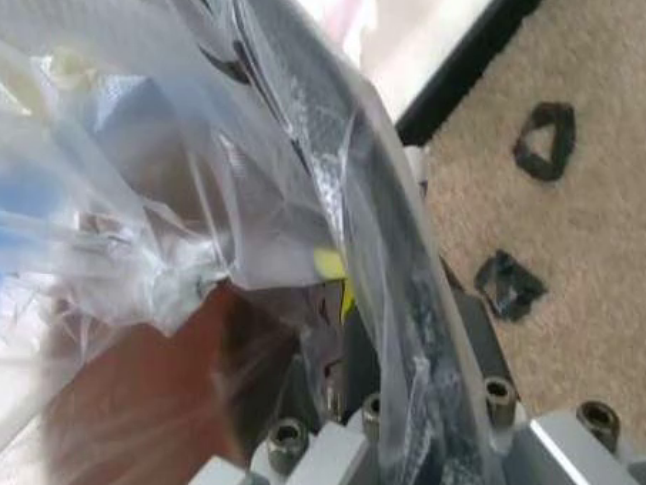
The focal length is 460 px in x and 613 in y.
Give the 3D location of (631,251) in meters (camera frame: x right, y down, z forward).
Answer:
(0.270, 0.006, 0.384)

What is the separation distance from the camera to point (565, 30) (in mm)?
482

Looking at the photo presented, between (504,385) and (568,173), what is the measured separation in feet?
1.352

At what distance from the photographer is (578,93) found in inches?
17.93

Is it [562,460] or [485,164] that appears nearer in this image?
[562,460]

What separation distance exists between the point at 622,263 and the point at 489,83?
218 millimetres

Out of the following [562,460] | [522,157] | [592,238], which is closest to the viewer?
[562,460]

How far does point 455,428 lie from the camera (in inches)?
3.25

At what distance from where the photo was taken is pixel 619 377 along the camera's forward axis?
0.364 meters

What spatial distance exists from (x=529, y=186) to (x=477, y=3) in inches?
6.16

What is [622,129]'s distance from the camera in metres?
0.417

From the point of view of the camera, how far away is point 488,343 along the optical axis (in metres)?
0.102

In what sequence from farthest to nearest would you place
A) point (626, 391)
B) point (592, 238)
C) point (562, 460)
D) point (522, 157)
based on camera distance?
point (522, 157)
point (592, 238)
point (626, 391)
point (562, 460)

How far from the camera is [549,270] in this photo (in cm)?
42.7

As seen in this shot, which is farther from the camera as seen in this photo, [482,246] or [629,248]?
[482,246]

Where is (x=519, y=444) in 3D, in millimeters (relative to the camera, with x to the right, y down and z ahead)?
(36, 28, 81)

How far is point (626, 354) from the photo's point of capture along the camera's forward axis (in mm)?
364

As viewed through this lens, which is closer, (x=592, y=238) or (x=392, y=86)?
(x=592, y=238)

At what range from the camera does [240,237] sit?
0.163 metres

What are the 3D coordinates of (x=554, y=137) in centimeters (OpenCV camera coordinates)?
(23.7, -8.0, 46.0)

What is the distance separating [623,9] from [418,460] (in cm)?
50.2
